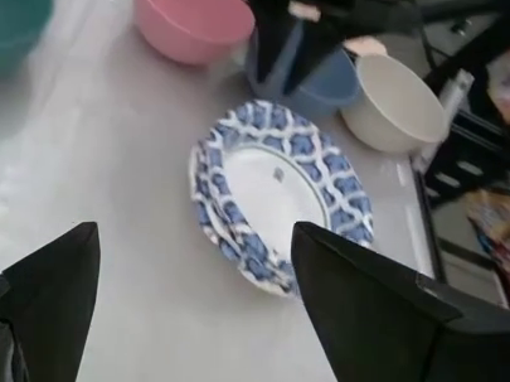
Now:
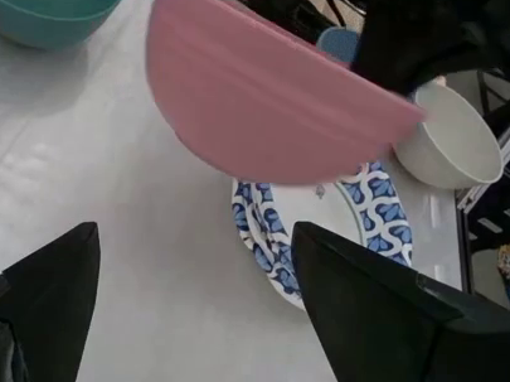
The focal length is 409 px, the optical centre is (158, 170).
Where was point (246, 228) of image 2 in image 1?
[209, 224]
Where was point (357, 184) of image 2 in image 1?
[312, 163]
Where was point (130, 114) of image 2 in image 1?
[81, 128]
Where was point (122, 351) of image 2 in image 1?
[104, 367]
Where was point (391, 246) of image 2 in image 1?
[352, 218]
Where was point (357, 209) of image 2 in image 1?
[316, 187]
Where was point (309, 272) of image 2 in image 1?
on the gripper
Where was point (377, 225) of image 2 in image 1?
[337, 199]
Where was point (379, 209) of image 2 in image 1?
[337, 184]
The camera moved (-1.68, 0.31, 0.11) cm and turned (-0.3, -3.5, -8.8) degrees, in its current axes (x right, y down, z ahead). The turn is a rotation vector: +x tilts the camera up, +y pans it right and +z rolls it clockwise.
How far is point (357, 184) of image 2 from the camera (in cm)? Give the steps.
Match in image 1: (312, 163)
Lens distortion: small
Without the rotation = (312, 163) rotated by (0.3, 3.5, 8.8) degrees = (341, 187)
Parallax in x = 341 - 357 = -16 px
Pixels from centre = 341 - 158 = 183 px
Depth = (focal length * move right - pixels from centre * move ahead) / parallax = (409 * (-1.68) - 183 * 0.11) / (-16) = (-687.12 - 20.13) / (-16) = -707.25 / (-16) = 44.2 cm
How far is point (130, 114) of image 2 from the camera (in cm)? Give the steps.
Match in image 1: (81, 128)
Lens distortion: small
Without the rotation = (81, 128) rotated by (0.3, 3.5, 8.8) degrees = (114, 117)
Parallax in x = 114 - 130 = -16 px
Pixels from centre = 114 - 158 = -44 px
Depth = (focal length * move right - pixels from centre * move ahead) / parallax = (409 * (-1.68) - (-44) * 0.11) / (-16) = (-687.12 - (-4.84)) / (-16) = -682.28 / (-16) = 42.6 cm
